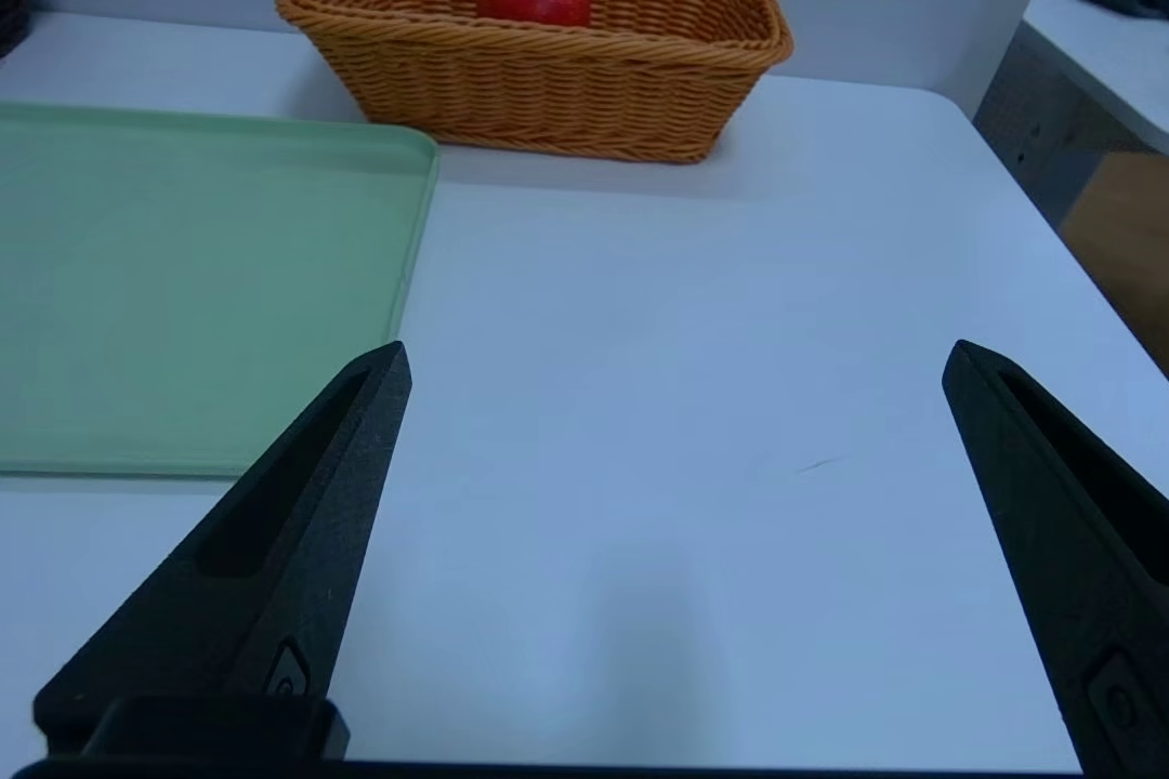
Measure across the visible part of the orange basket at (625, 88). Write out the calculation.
Physical span ~ 24.4 cm
Opposite edges: (342, 81), (756, 81)
Apparent span = 756 - 342 = 414 px
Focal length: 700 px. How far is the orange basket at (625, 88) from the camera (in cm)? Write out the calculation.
Distance = focal length * physical span / apparent span = 700 * 24.4 / 414 = 41.3 cm
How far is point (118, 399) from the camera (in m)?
0.290
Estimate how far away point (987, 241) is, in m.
0.438
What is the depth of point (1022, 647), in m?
0.256
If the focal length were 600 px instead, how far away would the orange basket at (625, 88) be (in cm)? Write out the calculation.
Distance = focal length * physical span / apparent span = 600 * 24.4 / 414 = 35.4 cm
